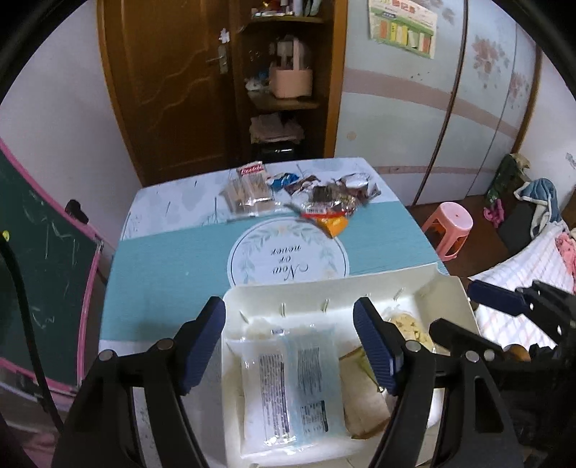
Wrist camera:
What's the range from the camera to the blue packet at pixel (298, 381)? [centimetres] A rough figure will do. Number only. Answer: 20
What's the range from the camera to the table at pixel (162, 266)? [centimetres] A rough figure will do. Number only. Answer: 36
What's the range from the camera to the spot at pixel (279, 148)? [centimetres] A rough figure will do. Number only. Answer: 117
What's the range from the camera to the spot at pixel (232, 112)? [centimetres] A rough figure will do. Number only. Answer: 127
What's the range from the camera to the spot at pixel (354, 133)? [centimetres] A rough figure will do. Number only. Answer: 93
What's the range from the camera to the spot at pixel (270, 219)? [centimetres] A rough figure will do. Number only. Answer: 43
